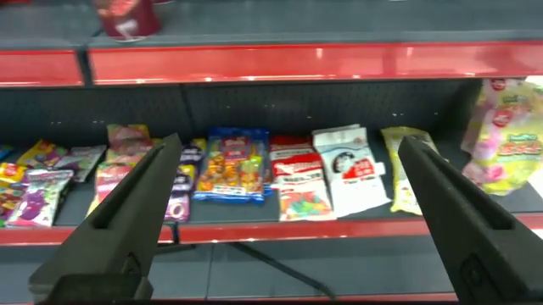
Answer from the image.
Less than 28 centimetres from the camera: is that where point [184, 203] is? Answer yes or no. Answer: No
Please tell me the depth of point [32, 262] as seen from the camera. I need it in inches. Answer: 37.4 inches
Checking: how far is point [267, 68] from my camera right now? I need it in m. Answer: 0.328 metres
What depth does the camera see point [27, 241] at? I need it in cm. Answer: 67.3 centimetres
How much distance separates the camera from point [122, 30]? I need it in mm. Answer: 317 millimetres
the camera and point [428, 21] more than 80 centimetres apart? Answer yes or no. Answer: No
